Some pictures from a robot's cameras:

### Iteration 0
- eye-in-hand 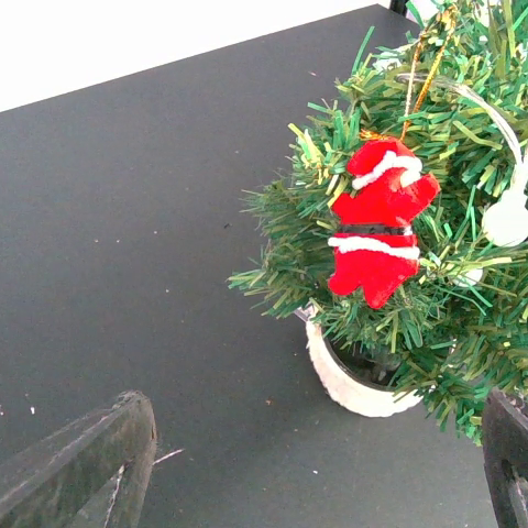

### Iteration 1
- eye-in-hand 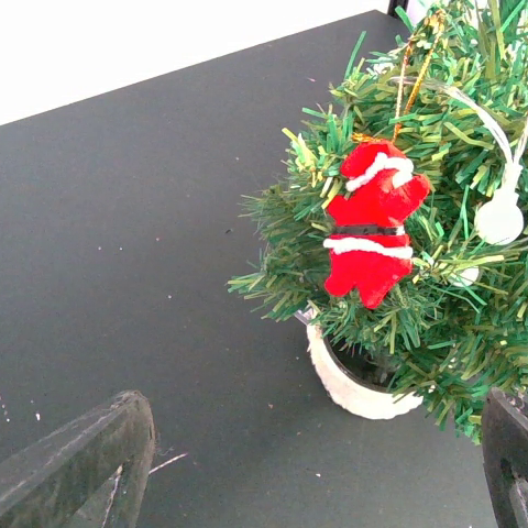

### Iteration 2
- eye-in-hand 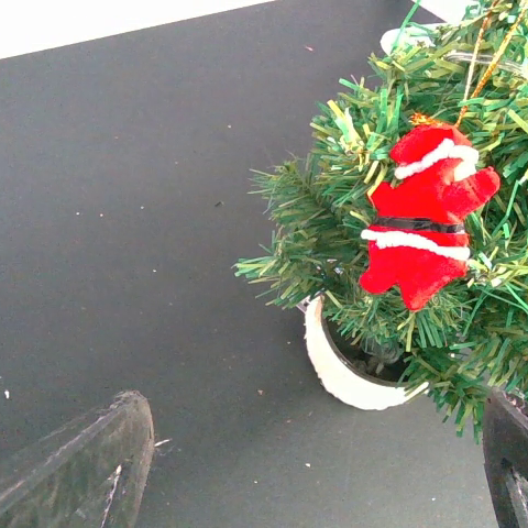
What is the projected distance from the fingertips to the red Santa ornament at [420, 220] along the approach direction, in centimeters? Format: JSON {"estimate_cm": 5.3}
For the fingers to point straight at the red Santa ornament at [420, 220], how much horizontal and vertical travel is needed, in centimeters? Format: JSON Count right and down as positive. {"right_cm": 3.0, "down_cm": -2.7}
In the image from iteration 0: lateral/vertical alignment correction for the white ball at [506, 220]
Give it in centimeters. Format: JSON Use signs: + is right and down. {"right_cm": 5.9, "down_cm": -2.5}
